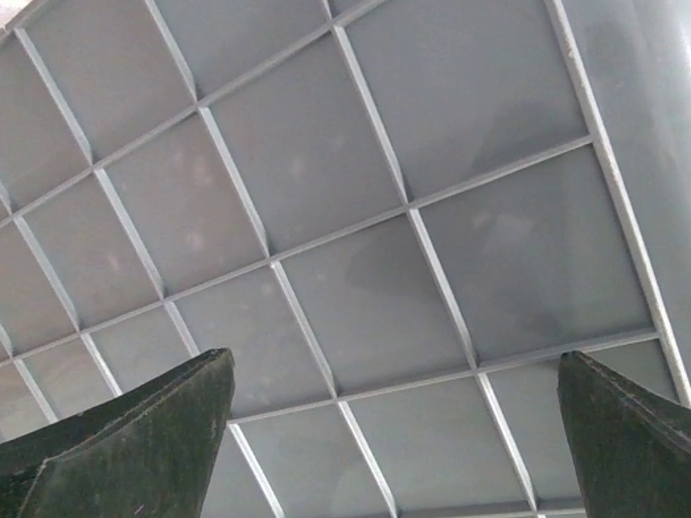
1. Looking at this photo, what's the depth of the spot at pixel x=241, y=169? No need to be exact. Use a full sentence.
The depth of the spot at pixel x=241, y=169 is 196 mm.
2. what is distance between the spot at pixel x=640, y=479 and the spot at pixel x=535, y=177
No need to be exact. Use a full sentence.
From the spot at pixel x=640, y=479 to the spot at pixel x=535, y=177 it is 85 mm.
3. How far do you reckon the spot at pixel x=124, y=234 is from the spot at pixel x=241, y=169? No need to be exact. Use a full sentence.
The straight-line distance between the spot at pixel x=124, y=234 and the spot at pixel x=241, y=169 is 66 mm.
